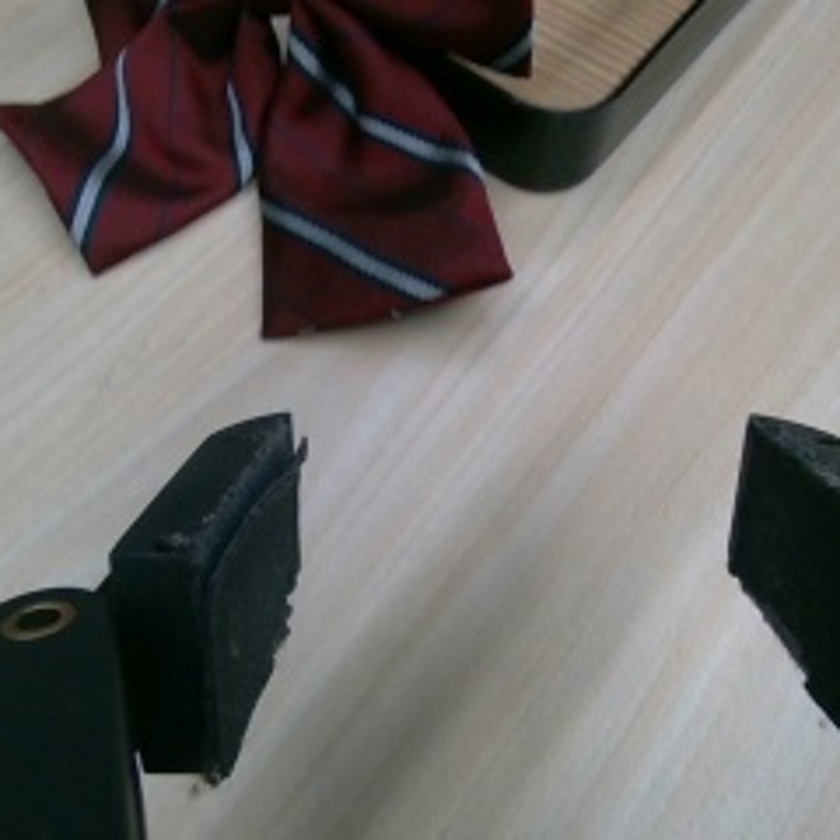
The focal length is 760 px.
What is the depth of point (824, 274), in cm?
20.5
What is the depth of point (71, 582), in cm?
16.3
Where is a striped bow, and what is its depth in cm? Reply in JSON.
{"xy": [271, 148], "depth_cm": 19.9}
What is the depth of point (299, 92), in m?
0.198
